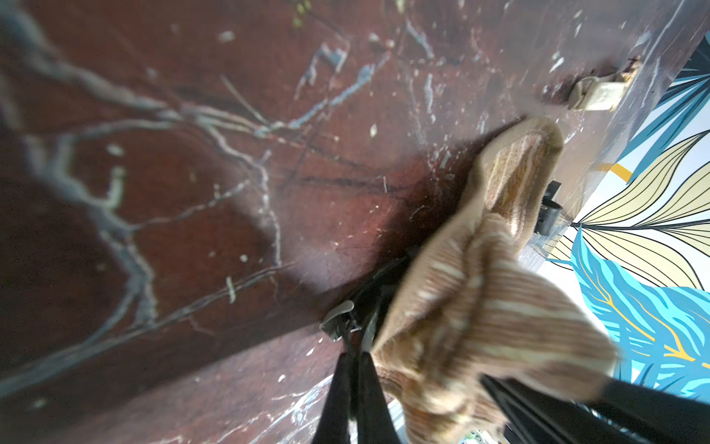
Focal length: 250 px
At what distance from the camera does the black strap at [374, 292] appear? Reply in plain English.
Estimated at 10.9 cm.
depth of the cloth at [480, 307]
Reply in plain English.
8.6 cm or so.
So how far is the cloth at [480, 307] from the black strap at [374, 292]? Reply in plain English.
About 4.2 cm.
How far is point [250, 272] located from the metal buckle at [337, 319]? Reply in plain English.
Estimated: 4.8 cm.
